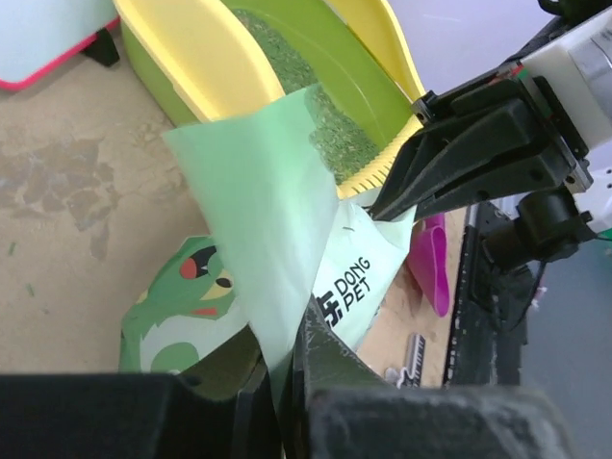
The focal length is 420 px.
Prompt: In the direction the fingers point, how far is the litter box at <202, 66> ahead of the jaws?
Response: 24.2cm

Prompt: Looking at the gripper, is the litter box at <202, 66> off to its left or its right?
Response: Left

